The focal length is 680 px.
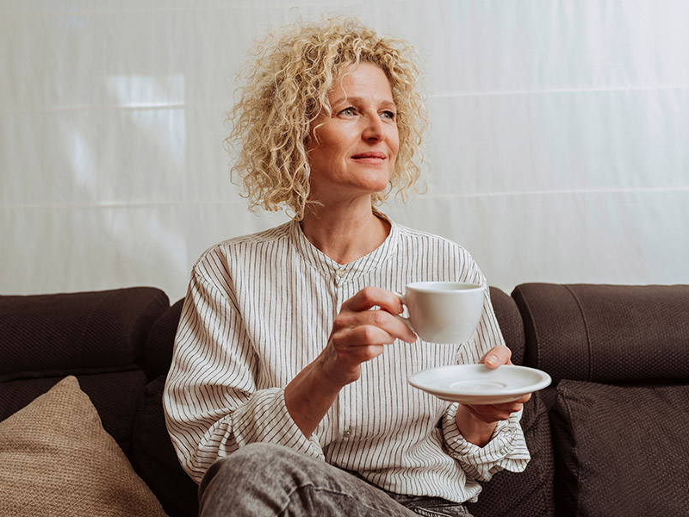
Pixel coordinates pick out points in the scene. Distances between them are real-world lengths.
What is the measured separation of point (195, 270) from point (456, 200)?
102 centimetres

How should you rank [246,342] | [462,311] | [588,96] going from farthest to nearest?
[588,96] → [246,342] → [462,311]

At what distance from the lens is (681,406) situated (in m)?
1.67

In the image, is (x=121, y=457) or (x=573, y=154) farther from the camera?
(x=573, y=154)

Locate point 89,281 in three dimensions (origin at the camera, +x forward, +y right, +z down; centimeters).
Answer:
(226, -85, 8)

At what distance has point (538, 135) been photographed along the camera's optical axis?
2.19 m

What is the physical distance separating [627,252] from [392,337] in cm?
145

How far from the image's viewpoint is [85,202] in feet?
7.31

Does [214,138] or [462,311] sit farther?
[214,138]

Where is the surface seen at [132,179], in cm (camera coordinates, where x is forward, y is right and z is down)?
(222, -69, -26)

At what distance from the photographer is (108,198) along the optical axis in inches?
87.8

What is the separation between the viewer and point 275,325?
1.39 m

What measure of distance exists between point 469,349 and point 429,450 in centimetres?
22

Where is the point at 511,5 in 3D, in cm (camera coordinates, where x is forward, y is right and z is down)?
(217, 53, -80)

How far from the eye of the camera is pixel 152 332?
71.0 inches

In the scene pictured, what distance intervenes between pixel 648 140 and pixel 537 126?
35cm

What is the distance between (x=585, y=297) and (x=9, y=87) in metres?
1.91

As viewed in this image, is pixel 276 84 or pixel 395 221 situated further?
pixel 395 221

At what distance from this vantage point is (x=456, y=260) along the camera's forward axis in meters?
1.47

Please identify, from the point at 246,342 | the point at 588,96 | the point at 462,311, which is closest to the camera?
the point at 462,311

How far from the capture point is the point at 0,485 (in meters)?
1.39

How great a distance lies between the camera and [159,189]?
7.29 feet

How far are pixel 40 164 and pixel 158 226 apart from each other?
1.44ft
